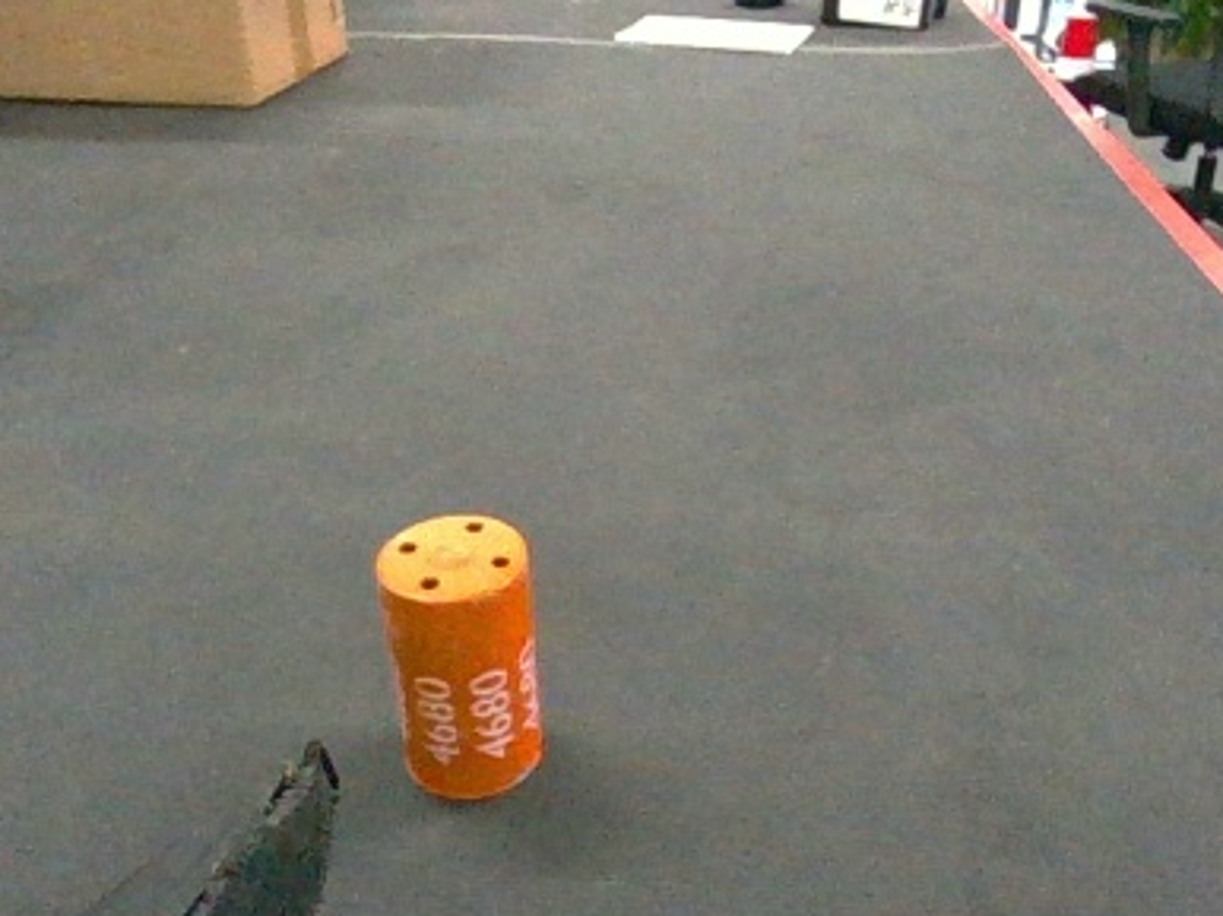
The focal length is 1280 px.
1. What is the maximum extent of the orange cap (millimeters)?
90 mm
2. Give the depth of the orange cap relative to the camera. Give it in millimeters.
377 mm
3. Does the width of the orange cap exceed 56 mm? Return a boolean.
false
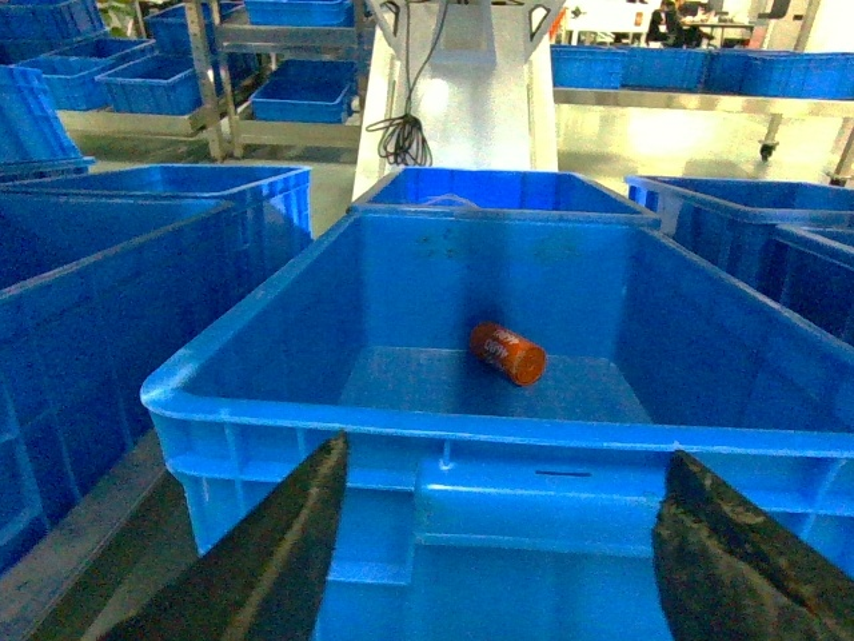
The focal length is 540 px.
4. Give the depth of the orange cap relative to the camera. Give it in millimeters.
536 mm
